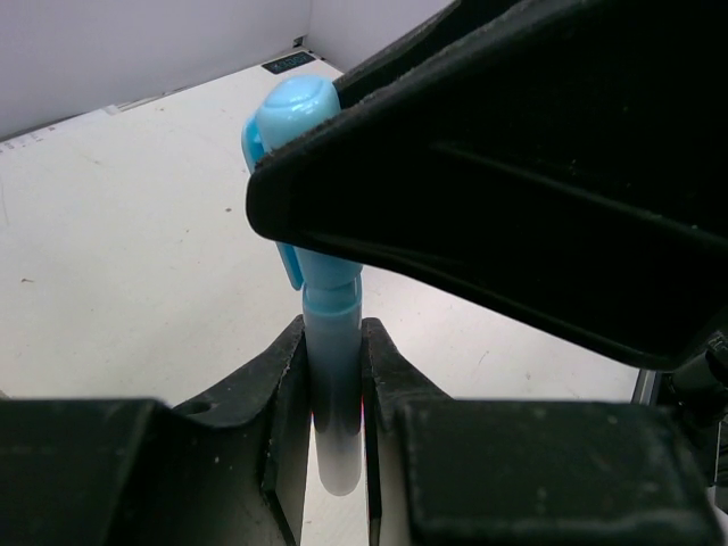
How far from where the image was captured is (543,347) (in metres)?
0.495

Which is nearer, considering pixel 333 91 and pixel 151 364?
pixel 333 91

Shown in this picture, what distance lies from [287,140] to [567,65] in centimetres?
4.7

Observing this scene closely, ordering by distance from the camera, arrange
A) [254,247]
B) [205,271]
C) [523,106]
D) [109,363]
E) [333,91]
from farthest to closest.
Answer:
1. [254,247]
2. [205,271]
3. [109,363]
4. [333,91]
5. [523,106]

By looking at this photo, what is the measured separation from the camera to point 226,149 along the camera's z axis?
0.579m

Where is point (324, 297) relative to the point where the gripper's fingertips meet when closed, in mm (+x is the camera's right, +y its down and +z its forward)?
(-2, -12, -49)

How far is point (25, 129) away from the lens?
537 mm

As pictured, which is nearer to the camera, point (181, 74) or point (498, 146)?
point (498, 146)

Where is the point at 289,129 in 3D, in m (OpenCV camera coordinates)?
(-0.012, -0.027, 0.081)

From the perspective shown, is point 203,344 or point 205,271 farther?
point 205,271

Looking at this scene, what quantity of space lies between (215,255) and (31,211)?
189 mm

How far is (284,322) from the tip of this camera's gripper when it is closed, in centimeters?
29.8

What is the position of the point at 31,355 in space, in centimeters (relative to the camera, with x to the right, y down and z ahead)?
(-26.6, 6.4, 36.3)

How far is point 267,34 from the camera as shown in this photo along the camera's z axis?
0.765m

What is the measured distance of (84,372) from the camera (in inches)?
14.34

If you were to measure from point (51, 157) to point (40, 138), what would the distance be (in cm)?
4.6

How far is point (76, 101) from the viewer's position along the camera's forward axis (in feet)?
1.862

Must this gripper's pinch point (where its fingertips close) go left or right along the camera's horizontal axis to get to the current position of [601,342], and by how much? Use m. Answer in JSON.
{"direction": "right", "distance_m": 0.049}

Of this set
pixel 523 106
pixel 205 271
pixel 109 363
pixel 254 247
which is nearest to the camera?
pixel 523 106

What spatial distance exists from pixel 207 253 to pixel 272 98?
1.338 ft

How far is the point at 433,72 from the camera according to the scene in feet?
0.214

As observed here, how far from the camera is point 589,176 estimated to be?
0.067 meters

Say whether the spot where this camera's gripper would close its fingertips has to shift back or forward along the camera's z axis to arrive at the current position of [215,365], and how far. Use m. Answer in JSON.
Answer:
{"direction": "forward", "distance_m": 0.245}

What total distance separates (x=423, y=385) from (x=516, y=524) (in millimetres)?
59

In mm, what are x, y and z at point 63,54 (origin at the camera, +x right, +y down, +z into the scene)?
(-344, -263, 520)

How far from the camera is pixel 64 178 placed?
48.6 cm
